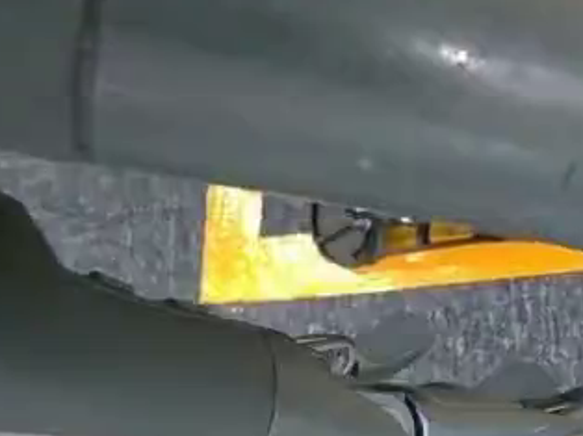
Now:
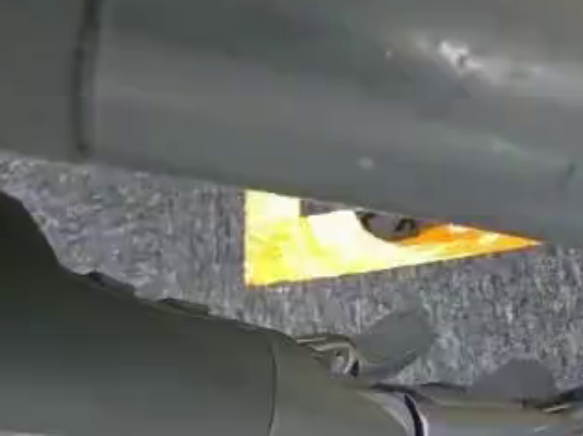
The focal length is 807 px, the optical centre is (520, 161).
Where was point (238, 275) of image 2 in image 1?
[194, 292]
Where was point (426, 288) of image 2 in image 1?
[379, 316]
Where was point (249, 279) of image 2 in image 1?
[205, 297]
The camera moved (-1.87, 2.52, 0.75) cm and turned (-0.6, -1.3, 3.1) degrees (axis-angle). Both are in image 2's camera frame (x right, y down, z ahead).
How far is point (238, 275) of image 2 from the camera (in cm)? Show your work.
Match in image 1: (194, 292)
Lens distortion: small
With the camera's turn undone = (194, 292) rotated by (0.6, 1.3, -3.1) degrees = (223, 299)
Disparity in y = 299 - 275 = 24 px
Pixels from centre = 299 - 161 = 138 px
Depth = (focal length · move down - pixels from centre · move ahead) / disparity = (807 · 2.52 - 138 · 0.75) / 24 = (2033.64 - 103.5) / 24 = 1930.14 / 24 = 80.4 cm
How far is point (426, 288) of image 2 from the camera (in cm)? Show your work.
Match in image 1: (379, 316)
Lens distortion: small
With the camera's turn undone = (379, 316) rotated by (0.6, 1.3, -3.1) degrees = (406, 314)
Disparity in y = 314 - 288 = 26 px
Pixels from centre = 314 - 161 = 153 px
Depth = (focal length · move down - pixels from centre · move ahead) / disparity = (807 · 2.52 - 153 · 0.75) / 26 = (2033.64 - 114.75) / 26 = 1918.89 / 26 = 73.8 cm
